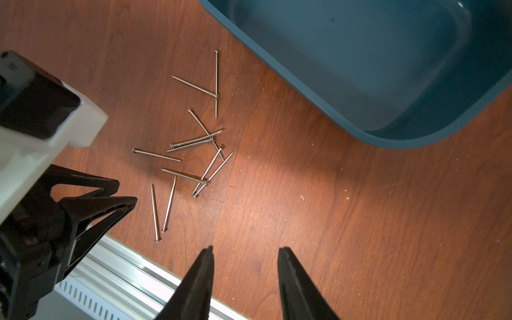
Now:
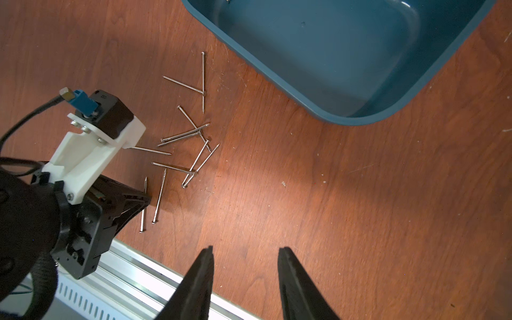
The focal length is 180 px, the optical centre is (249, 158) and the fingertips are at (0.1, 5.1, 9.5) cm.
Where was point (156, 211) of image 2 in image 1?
[165, 219]
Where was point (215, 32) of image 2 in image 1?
[229, 28]
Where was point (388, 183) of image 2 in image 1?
[419, 203]
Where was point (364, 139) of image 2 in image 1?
[395, 154]
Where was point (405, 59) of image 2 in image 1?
[450, 67]
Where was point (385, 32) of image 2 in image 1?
[427, 35]
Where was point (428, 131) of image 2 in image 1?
[470, 148]
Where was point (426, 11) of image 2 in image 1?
[480, 12]
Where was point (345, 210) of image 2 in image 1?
[369, 229]
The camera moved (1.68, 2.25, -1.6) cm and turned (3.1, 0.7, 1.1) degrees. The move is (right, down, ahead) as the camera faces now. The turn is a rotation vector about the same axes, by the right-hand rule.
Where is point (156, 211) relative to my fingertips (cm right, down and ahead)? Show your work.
Match in image 1: (165, 219)
Lens distortion: small
Corrected for the turn = (165, 219) rotated by (-3.1, -0.7, -1.1) degrees = (162, 232)
Parallax in y = 232 - 211 = 21 px
Pixels from centre = 232 - 158 = 74 px
Depth = (focal length × move down - pixels from centre × move ahead) / parallax = (180 × 2.25 - 74 × (-1.6)) / 21 = (405 - (-118.4)) / 21 = 523.4 / 21 = 24.9 cm
Right of the camera ≈ -12.9 cm
Down from the camera ≈ 6.8 cm
Offset = (right, down, depth) - fingertips = (-12.9, 6.8, 24.9) - (0.1, 5.1, 9.5) = (-13.0, 1.7, 15.4) cm
Is that point where the fingertips would close? no
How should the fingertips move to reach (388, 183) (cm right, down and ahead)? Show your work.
Match in image 1: (419, 203)
Lens distortion: small
Corrected for the turn = (419, 203) rotated by (-3.1, -0.7, -1.1) degrees = (418, 210)
Parallax in x = 418 - 388 = 30 px
Pixels from centre = 418 - 249 = 169 px
Depth = (focal length × move right - pixels from centre × move ahead) / parallax = (180 × 1.68 - 169 × (-1.6)) / 30 = (302.4 - (-270.4)) / 30 = 572.8 / 30 = 19.1 cm
Right of the camera ≈ 14.8 cm
Down from the camera ≈ 2.4 cm
Offset = (right, down, depth) - fingertips = (14.8, 2.4, 19.1) - (0.1, 5.1, 9.5) = (14.7, -2.7, 9.6) cm
Is that point where the fingertips would close? no
